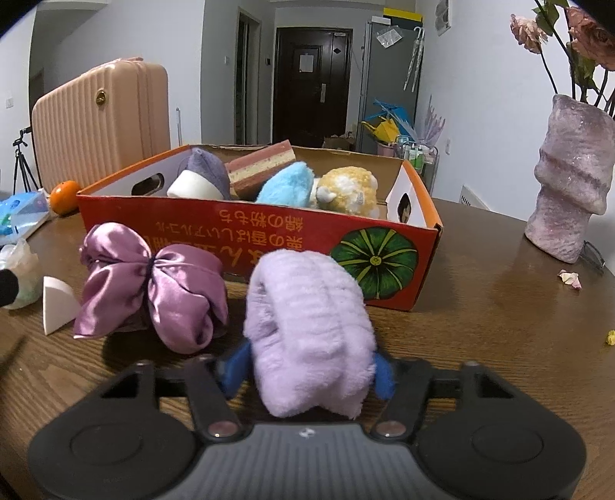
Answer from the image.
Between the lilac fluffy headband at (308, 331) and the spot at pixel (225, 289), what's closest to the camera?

The lilac fluffy headband at (308, 331).

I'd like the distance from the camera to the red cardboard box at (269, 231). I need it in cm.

18.8 cm.

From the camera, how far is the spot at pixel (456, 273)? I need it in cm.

25.7 cm.

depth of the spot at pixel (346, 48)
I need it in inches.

128.6 in.

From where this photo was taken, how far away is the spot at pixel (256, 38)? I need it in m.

2.777 m.

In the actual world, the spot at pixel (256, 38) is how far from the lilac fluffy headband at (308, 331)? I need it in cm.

423.4 cm.

